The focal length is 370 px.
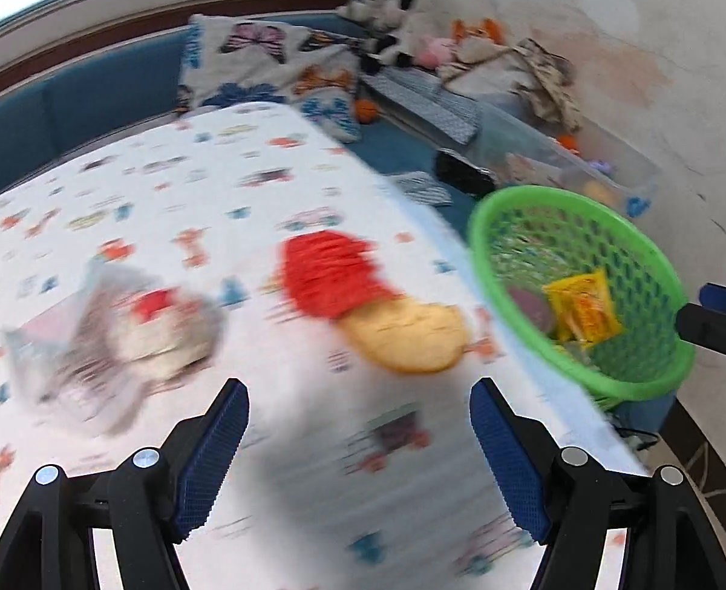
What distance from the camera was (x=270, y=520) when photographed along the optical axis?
163 millimetres

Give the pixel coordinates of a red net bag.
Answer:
(327, 272)

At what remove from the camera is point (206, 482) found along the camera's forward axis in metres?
0.076

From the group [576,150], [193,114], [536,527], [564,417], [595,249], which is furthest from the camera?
[193,114]

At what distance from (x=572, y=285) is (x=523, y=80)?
2.343ft

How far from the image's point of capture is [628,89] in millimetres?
644

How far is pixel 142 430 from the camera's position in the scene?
0.602ft

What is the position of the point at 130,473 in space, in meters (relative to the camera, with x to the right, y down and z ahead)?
(-0.050, 0.039, 0.063)

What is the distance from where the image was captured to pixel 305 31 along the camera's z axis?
3.231ft

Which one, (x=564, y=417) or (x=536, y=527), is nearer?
(x=536, y=527)

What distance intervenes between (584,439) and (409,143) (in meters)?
1.043

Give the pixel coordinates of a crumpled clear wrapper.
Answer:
(115, 341)

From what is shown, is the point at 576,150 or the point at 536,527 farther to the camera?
the point at 576,150

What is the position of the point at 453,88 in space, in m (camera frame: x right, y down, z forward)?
(0.261, -0.589, 0.927)

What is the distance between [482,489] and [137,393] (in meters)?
0.213

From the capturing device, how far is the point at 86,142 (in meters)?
0.870

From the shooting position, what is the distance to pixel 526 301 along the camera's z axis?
1.536 feet

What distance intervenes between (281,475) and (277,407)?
0.041 meters

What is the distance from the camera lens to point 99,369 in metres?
0.174
